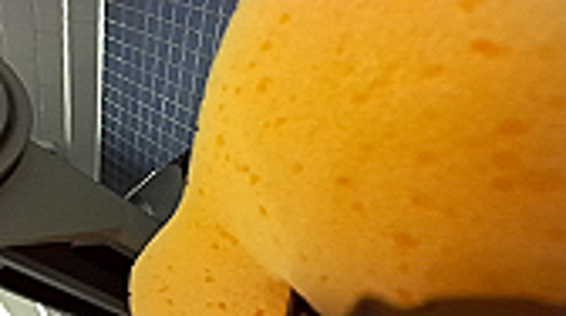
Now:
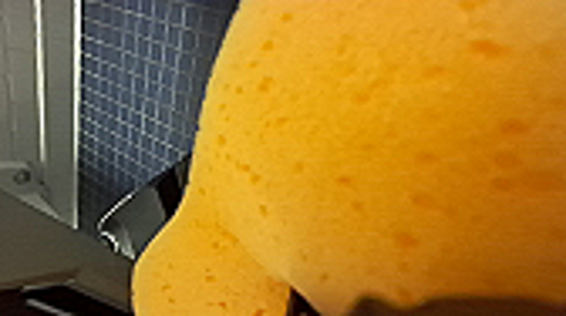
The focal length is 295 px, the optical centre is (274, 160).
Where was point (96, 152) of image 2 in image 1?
[119, 136]
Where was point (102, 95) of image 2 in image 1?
[125, 78]
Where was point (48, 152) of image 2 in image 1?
[73, 134]
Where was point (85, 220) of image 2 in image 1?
hidden
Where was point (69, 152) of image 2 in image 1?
[92, 135]
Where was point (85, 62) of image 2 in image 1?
[109, 45]
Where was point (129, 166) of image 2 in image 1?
[150, 149]
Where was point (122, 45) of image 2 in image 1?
[145, 28]
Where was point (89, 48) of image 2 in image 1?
[112, 32]
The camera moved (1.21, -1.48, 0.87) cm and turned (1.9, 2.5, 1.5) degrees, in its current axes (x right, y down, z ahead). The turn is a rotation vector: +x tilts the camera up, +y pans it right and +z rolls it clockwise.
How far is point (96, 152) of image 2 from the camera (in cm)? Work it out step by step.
Match in image 1: (119, 136)
Lens distortion: small
With the camera's turn undone = (119, 136) rotated by (-1.9, -2.5, -1.5) degrees = (102, 150)
Shift in x = 102 - 96 = 6 px, too small to triangulate
Depth ~ 97.5 cm
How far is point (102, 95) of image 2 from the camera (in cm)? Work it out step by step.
Match in image 1: (125, 78)
Lens distortion: small
With the camera's turn undone = (125, 78) rotated by (-1.9, -2.5, -1.5) degrees = (108, 91)
Shift in x = 108 - 102 = 6 px, too small to triangulate
Depth ~ 88.6 cm
